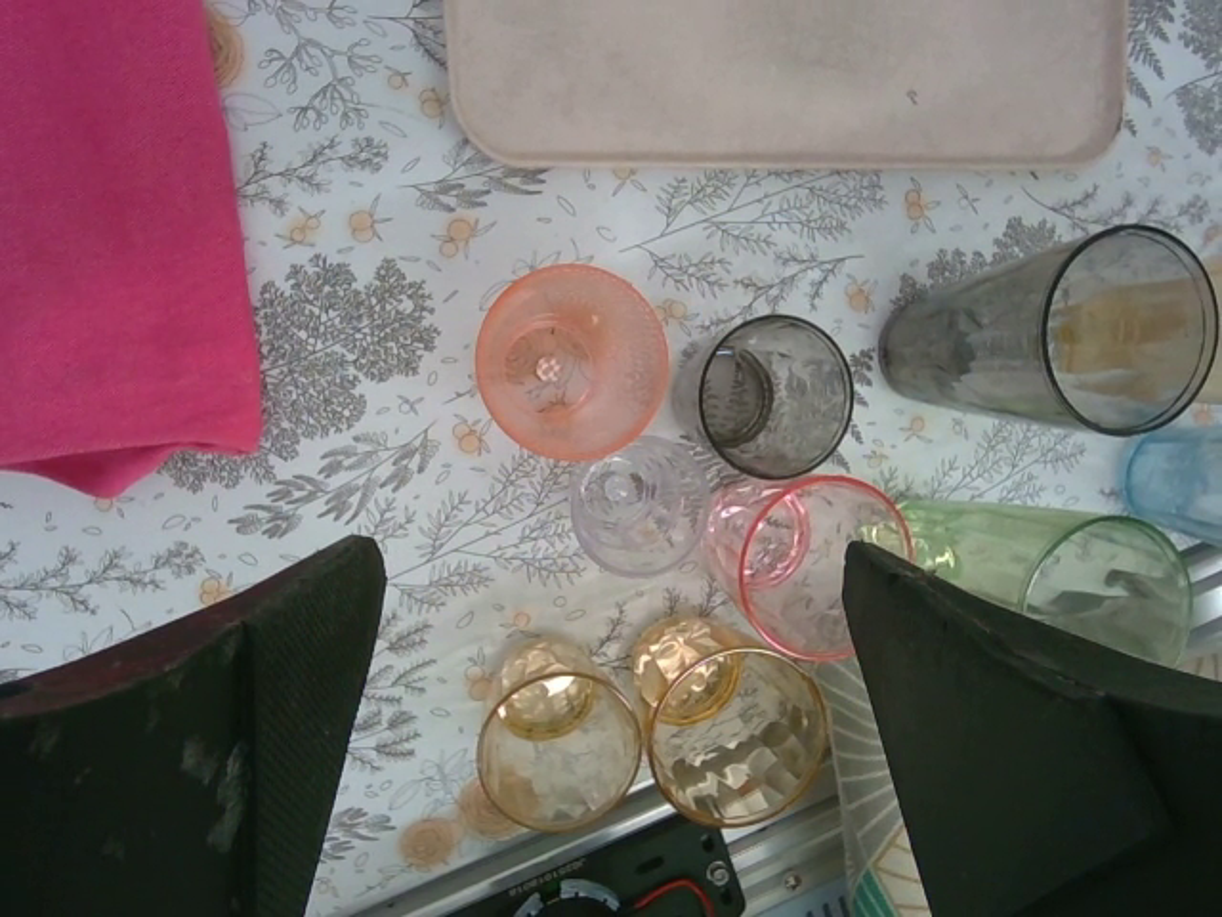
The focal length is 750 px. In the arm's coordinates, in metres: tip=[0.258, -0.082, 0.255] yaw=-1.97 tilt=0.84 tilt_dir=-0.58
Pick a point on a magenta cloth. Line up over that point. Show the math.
Magenta cloth: at (115, 230)
Going straight down, the gripper lands at: (525, 472)
Offset right in the picture ≈ -0.181 m
Offset up in the picture ≈ 0.112 m
Picture right, in the arm's axes = (cos(yaw), sin(yaw)) = (cos(-1.97), sin(-1.97)) = (-0.389, -0.921)
Picture up, in the arm's axes = (-sin(yaw), cos(yaw)) = (0.921, -0.389)
Move = offset right × picture right + offset up × picture up = -0.181 × (-0.389, -0.921) + 0.112 × (0.921, -0.389) = (0.174, 0.123) m
Goal = tip + move = (0.258, -0.082) + (0.174, 0.123) = (0.432, 0.041) m
Distance to move = √(0.174² + 0.123²) = 0.213 m
Lined up before the move (within 0.02 m)? 0.213 ≥ 0.02, so no
